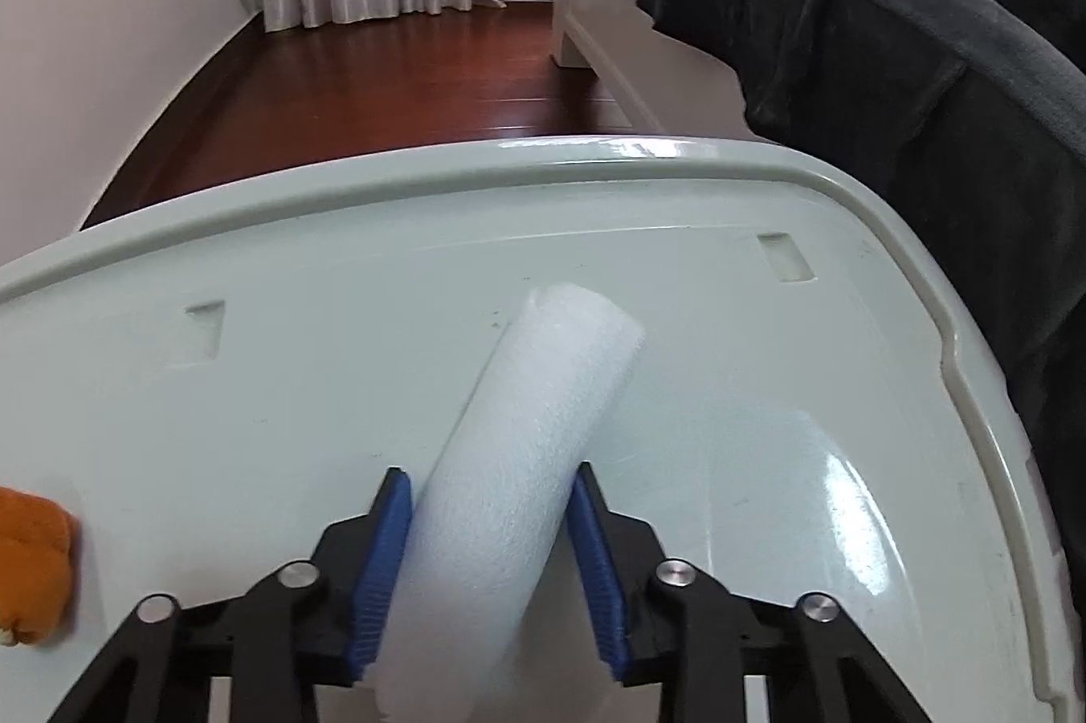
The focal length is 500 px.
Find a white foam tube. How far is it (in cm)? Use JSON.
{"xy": [491, 505], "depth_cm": 10.3}
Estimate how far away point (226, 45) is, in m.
1.130
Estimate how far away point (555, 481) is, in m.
0.108
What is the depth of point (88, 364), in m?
0.149
